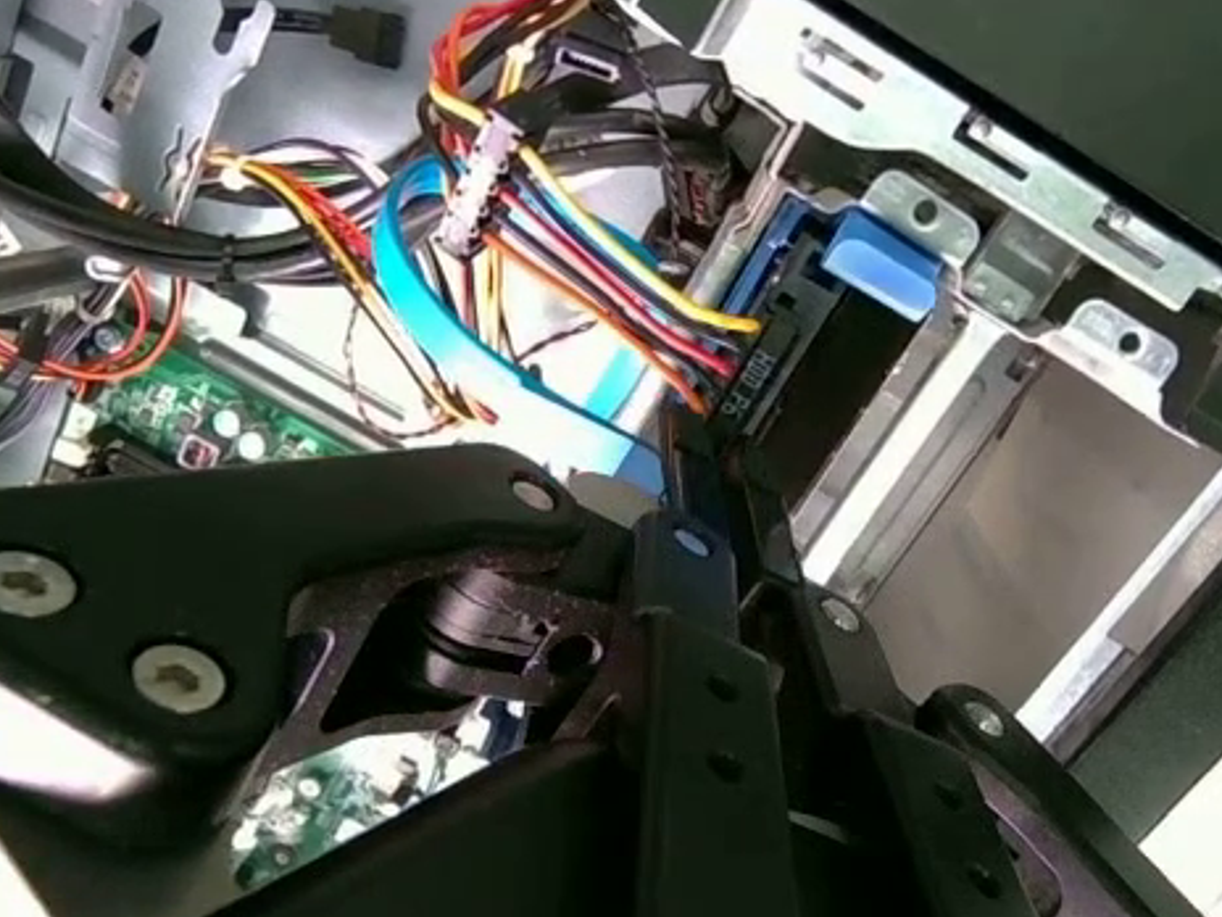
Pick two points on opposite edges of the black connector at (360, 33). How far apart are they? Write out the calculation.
Actual span ≈ 2.0 cm
Endpoints: (330, 27), (404, 44)
Span in the image = √((404 − 330)² + (44 − 27)²) = 76 px
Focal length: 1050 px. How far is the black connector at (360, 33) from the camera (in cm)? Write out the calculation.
Depth = focal length × actual span ÷ span in the image = 1050 × 2.0 ÷ 76 = 27.6 cm
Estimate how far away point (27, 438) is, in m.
0.326
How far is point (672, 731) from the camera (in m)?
0.086
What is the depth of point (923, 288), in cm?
14.6
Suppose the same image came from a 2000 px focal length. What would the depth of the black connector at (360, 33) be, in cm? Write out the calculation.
Depth = focal length × actual span ÷ span in the image = 2000 × 2.0 ÷ 76 = 52.6 cm
